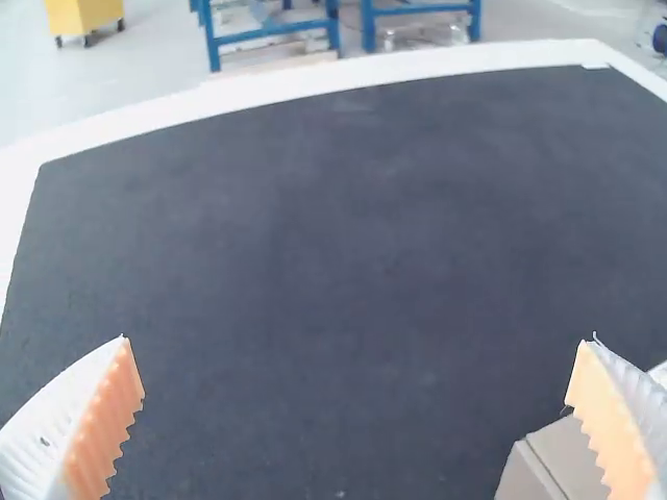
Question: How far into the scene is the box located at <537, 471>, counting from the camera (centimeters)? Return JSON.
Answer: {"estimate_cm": 26.1}

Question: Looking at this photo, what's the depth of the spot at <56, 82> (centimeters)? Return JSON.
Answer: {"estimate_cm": 346.7}

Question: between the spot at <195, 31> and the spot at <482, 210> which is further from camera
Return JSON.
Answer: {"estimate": "spot at <195, 31>"}

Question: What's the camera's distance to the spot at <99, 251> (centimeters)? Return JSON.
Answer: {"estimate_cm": 57.9}

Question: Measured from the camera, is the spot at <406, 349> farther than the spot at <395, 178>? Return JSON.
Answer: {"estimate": false}

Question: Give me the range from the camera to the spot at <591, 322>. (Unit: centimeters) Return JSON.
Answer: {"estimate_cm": 46.6}

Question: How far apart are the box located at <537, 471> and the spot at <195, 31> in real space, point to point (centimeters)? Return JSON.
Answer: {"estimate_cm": 443.7}

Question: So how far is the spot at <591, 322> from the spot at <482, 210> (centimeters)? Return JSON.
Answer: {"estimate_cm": 19.1}

